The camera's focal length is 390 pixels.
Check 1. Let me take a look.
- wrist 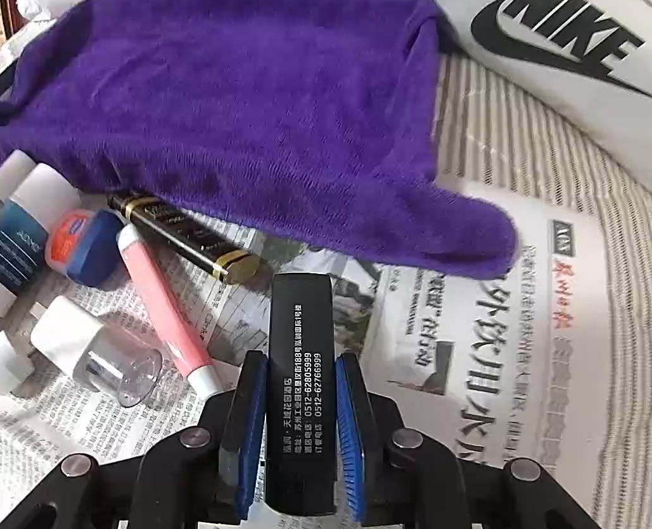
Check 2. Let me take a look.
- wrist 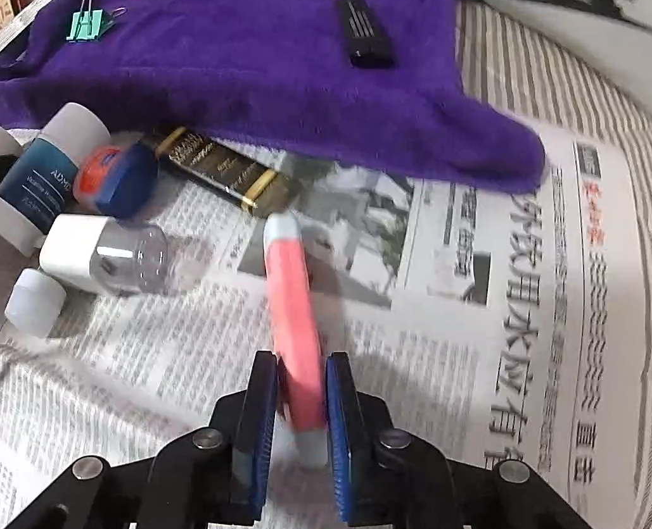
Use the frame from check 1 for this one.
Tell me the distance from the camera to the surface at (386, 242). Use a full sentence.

Looking through the camera, the surface at (386, 242) is about 15.9cm away.

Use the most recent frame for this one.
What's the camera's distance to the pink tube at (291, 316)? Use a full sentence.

In camera coordinates, the pink tube at (291, 316) has a depth of 12.3cm.

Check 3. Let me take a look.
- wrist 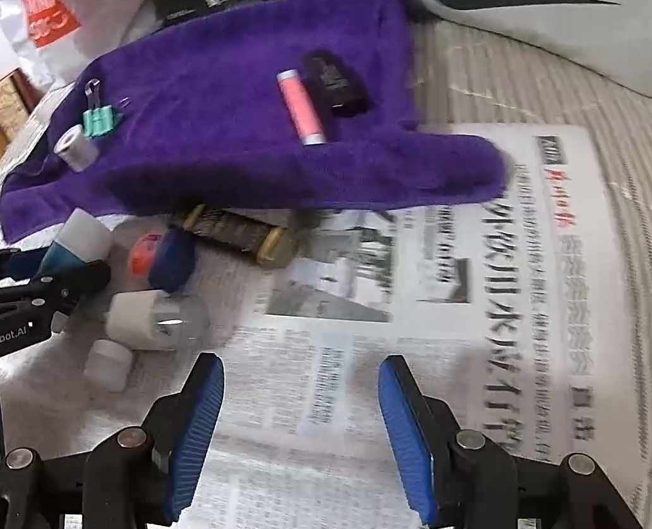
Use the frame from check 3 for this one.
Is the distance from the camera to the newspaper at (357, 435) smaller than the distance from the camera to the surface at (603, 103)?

Yes

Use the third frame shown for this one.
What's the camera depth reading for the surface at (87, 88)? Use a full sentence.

The distance between the lens and the surface at (87, 88) is 28.7cm.

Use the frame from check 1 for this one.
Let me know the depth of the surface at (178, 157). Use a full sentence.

The range from the camera to the surface at (178, 157) is 15.2cm.

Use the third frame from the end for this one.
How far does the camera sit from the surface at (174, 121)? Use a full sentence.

Along the camera's viewing axis, the surface at (174, 121) is 21.2cm out.

